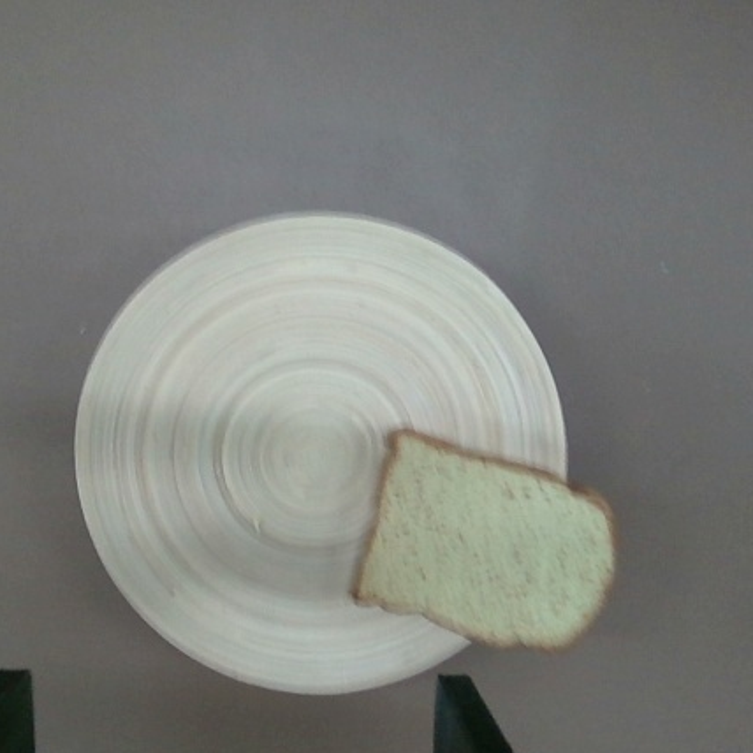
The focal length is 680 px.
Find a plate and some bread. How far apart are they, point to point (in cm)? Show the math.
Plate: at (241, 442), depth ≈ 44.4 cm
Bread: at (486, 563), depth ≈ 40.8 cm
Gap across the image ≈ 16.5 cm
Depth gap = 44.4 - 40.8 = 3.6 cm
Distance = sqrt(gap across the image^2 + depth gap^2) = sqrt(16.5^2 + 3.6^2) = 16.9 cm
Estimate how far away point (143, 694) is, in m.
0.490
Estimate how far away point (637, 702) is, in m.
0.476
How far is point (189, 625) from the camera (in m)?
0.454
